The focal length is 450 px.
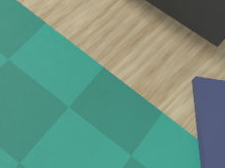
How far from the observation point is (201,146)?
0.265 m

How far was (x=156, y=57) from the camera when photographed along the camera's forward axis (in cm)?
29.5

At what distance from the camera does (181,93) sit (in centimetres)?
28.7

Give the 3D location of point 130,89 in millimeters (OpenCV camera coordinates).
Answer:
(11, 3, 273)

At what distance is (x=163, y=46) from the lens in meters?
0.301

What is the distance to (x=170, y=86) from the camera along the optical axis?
287 mm

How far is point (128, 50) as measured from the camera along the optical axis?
0.951 feet

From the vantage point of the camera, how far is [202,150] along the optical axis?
263 millimetres

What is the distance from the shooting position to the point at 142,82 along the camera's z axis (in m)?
0.281

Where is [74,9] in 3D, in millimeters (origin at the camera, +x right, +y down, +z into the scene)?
(-24, -48, 292)

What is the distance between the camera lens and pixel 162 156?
0.258 m
